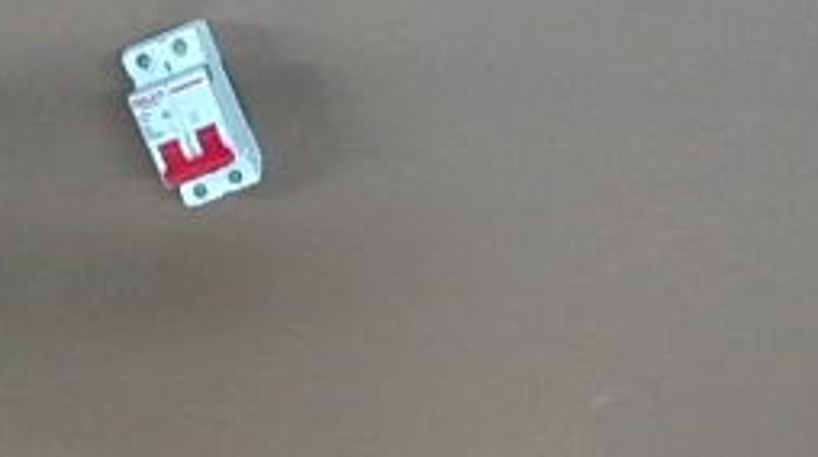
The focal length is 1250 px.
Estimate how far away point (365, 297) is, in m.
0.618
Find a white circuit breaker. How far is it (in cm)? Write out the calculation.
Pixel: (194, 130)
Edges: (157, 37), (222, 195)
Span in pixels = sqrt((222 - 157)**2 + (195 - 37)**2) = 171 px
True span ~ 7.6 cm
Distance from the camera = focal length * true span / span in pixels = 1250 * 7.6 / 171 = 55.6 cm
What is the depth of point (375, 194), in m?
0.609
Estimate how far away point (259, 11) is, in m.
0.594
